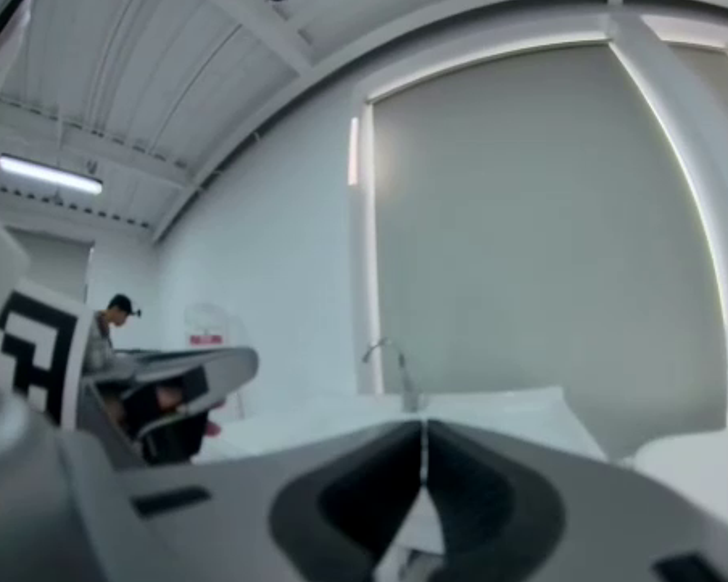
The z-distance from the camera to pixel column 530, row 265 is 78.8cm.
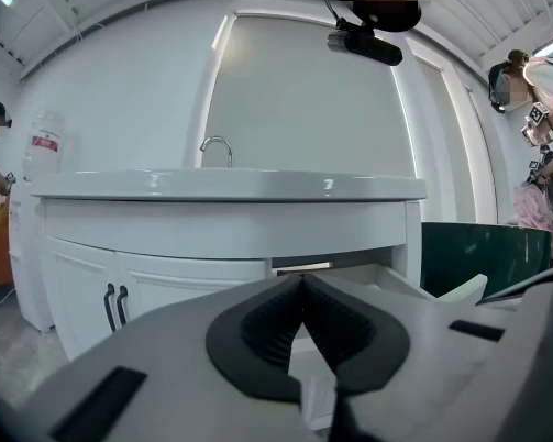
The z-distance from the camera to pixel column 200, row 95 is 76.7cm.
